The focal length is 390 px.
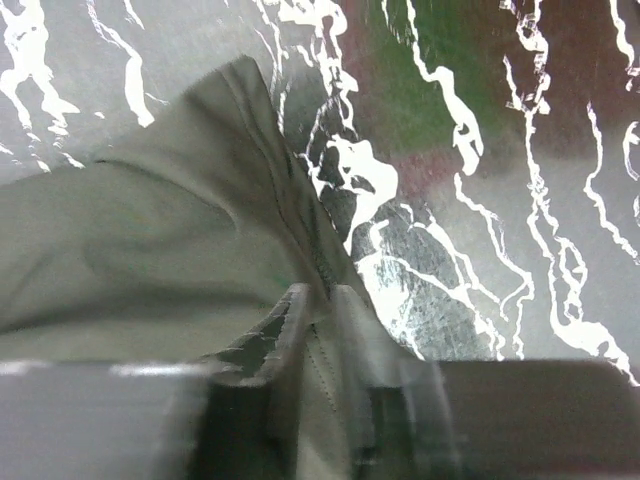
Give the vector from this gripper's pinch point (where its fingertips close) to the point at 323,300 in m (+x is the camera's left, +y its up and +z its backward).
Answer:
(-0.002, -0.007, -0.035)

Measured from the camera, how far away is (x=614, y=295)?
20.1 cm

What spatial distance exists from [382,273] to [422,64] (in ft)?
0.339

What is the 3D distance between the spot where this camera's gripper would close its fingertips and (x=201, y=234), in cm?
6.2

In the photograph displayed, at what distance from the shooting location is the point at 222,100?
169 millimetres

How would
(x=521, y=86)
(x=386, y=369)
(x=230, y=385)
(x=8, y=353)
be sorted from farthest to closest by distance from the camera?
(x=521, y=86)
(x=8, y=353)
(x=386, y=369)
(x=230, y=385)

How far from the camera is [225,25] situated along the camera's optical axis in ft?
0.598

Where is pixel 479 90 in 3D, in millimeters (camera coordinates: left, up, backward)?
(-76, 75, -191)

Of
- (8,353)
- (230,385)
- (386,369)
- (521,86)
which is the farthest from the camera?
(521,86)

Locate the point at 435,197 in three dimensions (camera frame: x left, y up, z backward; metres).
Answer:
(-0.055, 0.023, -0.193)

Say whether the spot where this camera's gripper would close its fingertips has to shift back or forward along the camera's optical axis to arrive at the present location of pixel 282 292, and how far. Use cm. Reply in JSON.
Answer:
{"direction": "forward", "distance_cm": 2.8}

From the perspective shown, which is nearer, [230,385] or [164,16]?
[230,385]

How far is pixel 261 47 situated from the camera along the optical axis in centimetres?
18.4

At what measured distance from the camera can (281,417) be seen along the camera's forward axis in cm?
8.1

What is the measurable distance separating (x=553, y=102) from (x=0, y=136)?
266 millimetres

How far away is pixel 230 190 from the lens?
16.8cm

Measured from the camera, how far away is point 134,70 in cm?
18.1

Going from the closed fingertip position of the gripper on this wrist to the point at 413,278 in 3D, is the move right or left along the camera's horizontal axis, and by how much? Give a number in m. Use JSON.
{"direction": "right", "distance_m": 0.046}

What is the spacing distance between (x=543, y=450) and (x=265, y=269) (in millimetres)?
152

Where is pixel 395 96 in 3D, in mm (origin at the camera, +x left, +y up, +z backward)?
(-35, 71, -189)

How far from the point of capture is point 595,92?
0.636 ft

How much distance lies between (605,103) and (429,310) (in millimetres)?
137

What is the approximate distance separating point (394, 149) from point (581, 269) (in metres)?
0.115

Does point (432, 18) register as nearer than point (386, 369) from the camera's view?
No

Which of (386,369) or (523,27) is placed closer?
(386,369)

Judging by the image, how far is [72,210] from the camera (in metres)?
0.171

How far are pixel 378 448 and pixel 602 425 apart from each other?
0.037m
